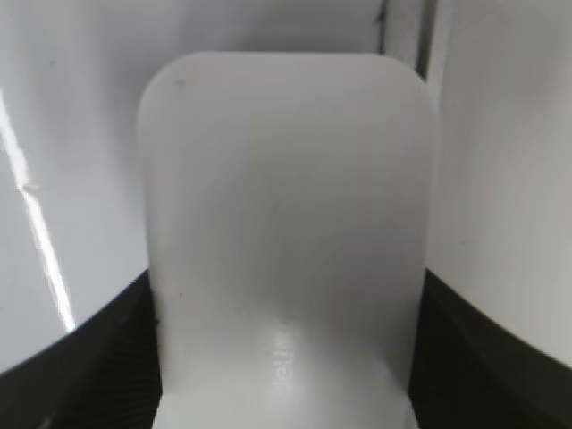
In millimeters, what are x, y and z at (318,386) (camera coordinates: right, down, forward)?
(7, 44, 103)

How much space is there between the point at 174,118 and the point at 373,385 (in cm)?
7.5

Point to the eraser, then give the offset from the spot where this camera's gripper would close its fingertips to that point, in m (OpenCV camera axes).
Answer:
(286, 196), offset (0.001, -0.026, -0.031)

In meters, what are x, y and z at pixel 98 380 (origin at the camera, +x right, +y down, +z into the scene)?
(-0.031, 0.030, 0.072)

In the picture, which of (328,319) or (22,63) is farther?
(22,63)

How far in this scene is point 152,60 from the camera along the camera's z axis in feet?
0.439

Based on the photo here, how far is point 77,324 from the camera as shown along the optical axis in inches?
6.94

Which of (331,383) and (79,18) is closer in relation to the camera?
(331,383)

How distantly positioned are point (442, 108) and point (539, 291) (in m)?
0.090

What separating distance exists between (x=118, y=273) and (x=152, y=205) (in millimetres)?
88

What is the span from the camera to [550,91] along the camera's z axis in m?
0.144

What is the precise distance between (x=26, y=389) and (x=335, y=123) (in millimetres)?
68

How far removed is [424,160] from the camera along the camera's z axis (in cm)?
8.9

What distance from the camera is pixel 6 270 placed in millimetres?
166

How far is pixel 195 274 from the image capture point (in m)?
0.094

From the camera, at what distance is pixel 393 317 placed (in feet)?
0.323

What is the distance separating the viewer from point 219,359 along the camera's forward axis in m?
0.100

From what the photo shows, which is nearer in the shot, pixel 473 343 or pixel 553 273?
pixel 473 343
